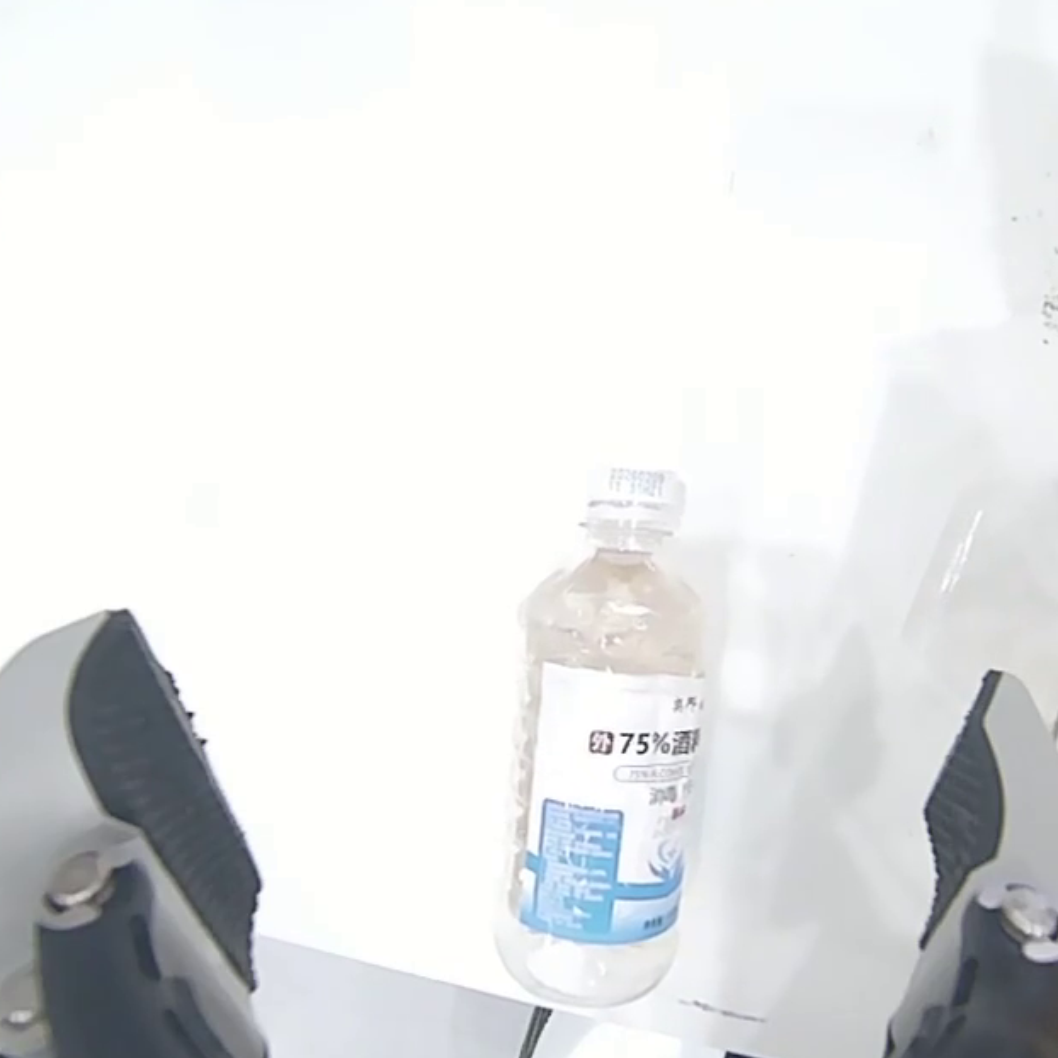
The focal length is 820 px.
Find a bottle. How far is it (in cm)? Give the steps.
Position in the image: (609, 757)
Opposite edges: (584, 1011), (631, 467)
Apparent size = sqrt((631 - 584)**2 + (1011 - 467)**2) = 546 px
Physical size ~ 18.4 cm
Depth = focal length * physical size / apparent size = 820 * 18.4 / 546 = 27.6 cm
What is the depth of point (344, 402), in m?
0.30
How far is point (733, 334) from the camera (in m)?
0.29
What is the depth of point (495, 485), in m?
0.31
